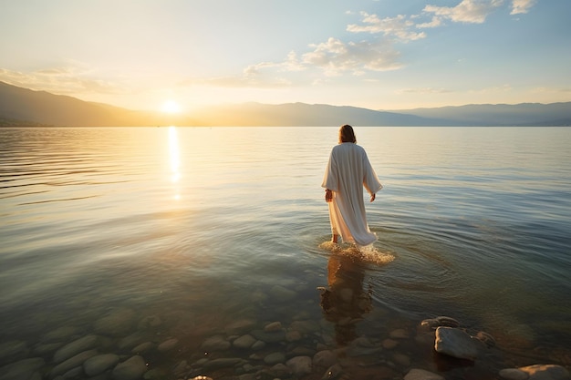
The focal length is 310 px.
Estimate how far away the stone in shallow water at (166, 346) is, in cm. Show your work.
Edge pixels: (157, 350), (178, 339)
True span: about 34.0 cm
Apparent span = sqrt((178 - 157)^2 + (350 - 339)^2) = 24 px
Depth = focal length * true span / apparent span = 310 * 34.0 / 24 = 439.2 cm
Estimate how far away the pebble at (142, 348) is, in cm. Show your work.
Edge pixels: (131, 352), (154, 343)
True span: about 35.3 cm
Apparent span = sqrt((154 - 131)^2 + (352 - 343)^2) = 25 px
Depth = focal length * true span / apparent span = 310 * 35.3 / 25 = 437.7 cm
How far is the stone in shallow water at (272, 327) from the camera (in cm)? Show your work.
Edge pixels: (263, 329), (282, 325)
True span: about 30.0 cm
Apparent span = sqrt((282 - 263)^2 + (329 - 325)^2) = 19 px
Depth = focal length * true span / apparent span = 310 * 30.0 / 19 = 489.5 cm
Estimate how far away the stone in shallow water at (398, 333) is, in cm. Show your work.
Edge pixels: (389, 333), (408, 333)
True span: about 29.3 cm
Apparent span = 408 - 389 = 19 px
Depth = focal length * true span / apparent span = 310 * 29.3 / 19 = 478.1 cm
